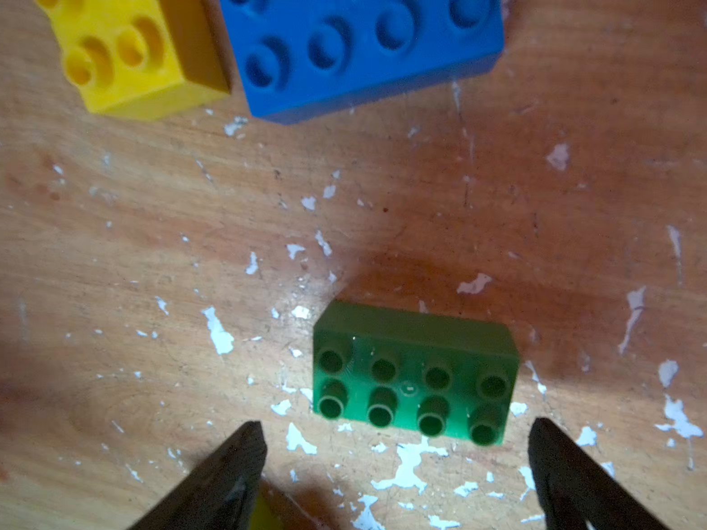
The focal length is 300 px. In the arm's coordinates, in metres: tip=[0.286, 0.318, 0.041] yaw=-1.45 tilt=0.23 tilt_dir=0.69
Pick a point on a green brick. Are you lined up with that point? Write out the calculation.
Green brick: pixel (412, 370)
Spot straight below the gripper: (402, 428)
Error right in the picture ≈ 0.002 m
Error up in the picture ≈ 0.020 m
Picture right, in the arm's axes = (cos(yaw), sin(yaw)) = (cos(-1.45), sin(-1.45)) = (0.121, -0.993)
Picture up, in the arm's axes = (-sin(yaw), cos(yaw)) = (0.993, 0.121)
Move = error right × picture right + error up × picture up = 0.002 × (0.121, -0.993) + 0.020 × (0.993, 0.121) = (0.020, 0.000) m
New position = tip + move = (0.286, 0.318) + (0.020, 0.000) = (0.306, 0.318) m
Distance to move = √(0.020² + 0.000²) = 0.02000 m
Lined up (within 0.02 m)? 0.02000 ≥ 0.02, so no
